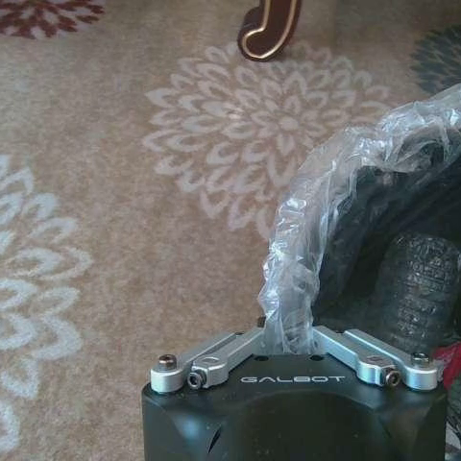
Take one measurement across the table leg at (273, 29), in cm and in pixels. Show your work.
True span ≈ 9.0 cm
Edges: (244, 19), (291, 36)
Span in the image = √((291 - 244)² + (36 - 19)²) = 50 px
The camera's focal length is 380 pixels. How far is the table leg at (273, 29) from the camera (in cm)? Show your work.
Depth = focal length × true span / span in the image = 380 × 9.0 / 50 = 68.4 cm
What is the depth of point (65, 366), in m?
0.406
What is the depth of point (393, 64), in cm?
75.0
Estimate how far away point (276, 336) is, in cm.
16.5
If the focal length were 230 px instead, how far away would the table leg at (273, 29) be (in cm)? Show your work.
Depth = focal length × true span / span in the image = 230 × 9.0 / 50 = 41.4 cm
